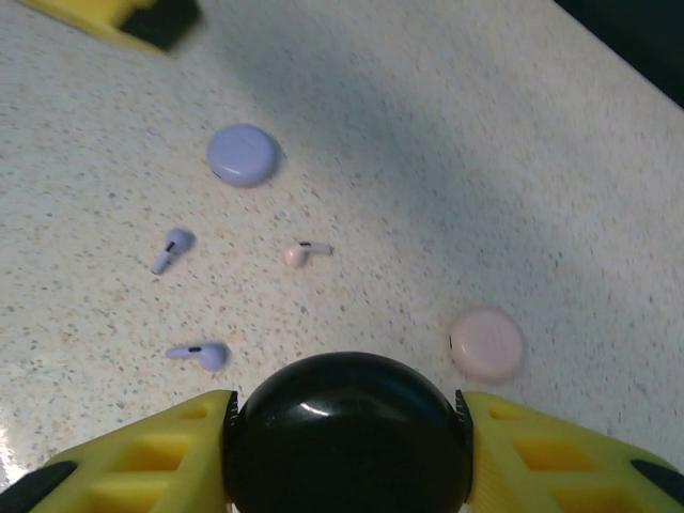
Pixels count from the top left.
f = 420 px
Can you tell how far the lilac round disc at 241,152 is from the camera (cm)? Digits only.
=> 29.9
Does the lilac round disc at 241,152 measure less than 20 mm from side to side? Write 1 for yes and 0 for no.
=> 0
